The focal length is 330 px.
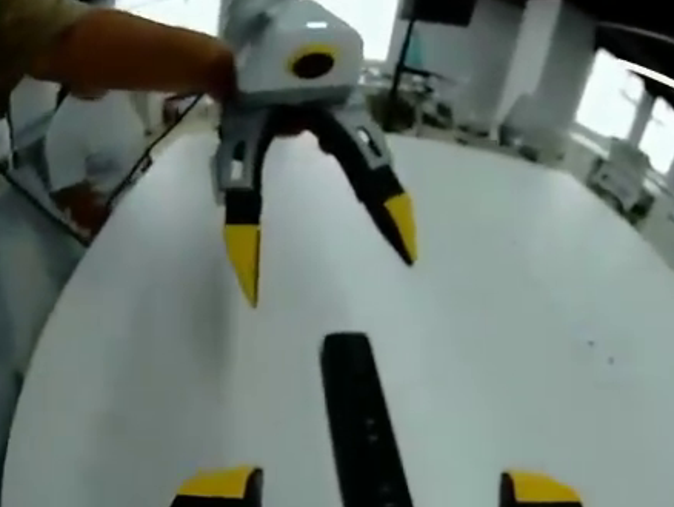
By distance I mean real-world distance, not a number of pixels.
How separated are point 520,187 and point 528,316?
0.449 meters

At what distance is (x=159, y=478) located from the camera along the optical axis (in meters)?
0.152

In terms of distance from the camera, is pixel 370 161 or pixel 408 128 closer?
pixel 370 161

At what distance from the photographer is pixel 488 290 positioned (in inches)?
13.02

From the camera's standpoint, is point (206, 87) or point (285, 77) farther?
point (206, 87)

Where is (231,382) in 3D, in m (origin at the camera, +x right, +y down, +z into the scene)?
(-0.081, 0.092, 0.220)

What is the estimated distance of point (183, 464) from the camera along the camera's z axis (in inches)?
6.46

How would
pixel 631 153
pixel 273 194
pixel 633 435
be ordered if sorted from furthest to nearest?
pixel 631 153 > pixel 273 194 > pixel 633 435

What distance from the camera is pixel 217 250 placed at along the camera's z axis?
1.137 feet

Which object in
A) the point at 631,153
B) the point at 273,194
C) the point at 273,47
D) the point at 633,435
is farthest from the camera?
the point at 631,153

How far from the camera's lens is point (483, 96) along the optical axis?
309.8 centimetres

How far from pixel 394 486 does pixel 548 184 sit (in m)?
0.840

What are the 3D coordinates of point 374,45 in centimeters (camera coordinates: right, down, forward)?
(31.9, -228.8, 300.5)

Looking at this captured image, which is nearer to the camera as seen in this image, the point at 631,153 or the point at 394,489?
the point at 394,489

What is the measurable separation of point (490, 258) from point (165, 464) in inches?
16.01

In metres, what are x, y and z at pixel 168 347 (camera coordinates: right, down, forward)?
(-0.143, 0.071, 0.239)

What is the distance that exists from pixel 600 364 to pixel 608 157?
3.041 metres

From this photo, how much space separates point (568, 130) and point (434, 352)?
365.8 centimetres

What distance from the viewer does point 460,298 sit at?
0.316 metres

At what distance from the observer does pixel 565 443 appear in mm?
184

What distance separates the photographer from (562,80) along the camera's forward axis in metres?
2.641

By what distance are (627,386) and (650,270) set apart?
0.436 m

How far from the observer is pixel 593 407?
8.26 inches
